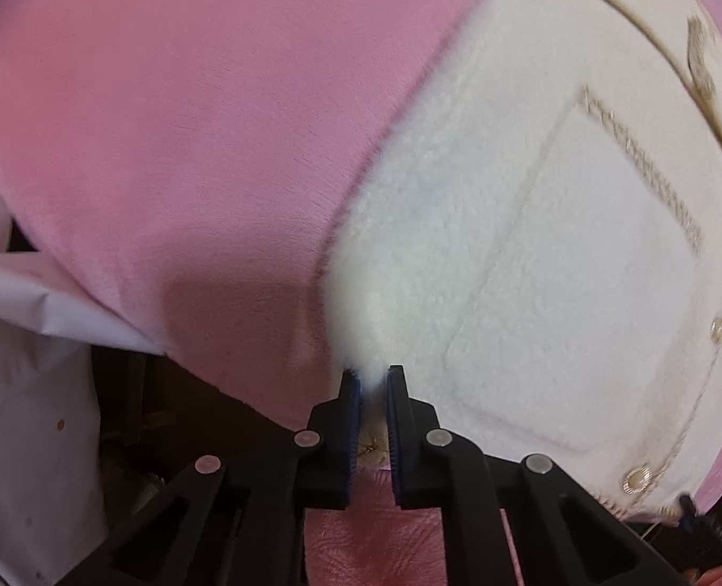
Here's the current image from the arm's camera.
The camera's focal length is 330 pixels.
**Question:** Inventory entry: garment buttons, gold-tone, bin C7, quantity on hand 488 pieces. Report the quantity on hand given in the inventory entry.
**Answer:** 488 pieces

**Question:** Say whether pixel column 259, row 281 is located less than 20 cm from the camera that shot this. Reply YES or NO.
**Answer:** YES

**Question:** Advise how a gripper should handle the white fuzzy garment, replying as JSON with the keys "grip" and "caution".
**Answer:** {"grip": "pinch a fold of the fabric gently but firmly between the fingers", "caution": "avoid pulling on the buttons or snagging the trim"}

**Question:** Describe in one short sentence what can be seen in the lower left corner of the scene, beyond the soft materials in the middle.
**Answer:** There is a dark, shadowy area there, with a whitish surface at the left edge.

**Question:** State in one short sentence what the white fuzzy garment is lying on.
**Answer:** It is lying on soft pink fabric.

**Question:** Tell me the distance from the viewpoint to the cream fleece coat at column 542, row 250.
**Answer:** Approximately 14.2 cm

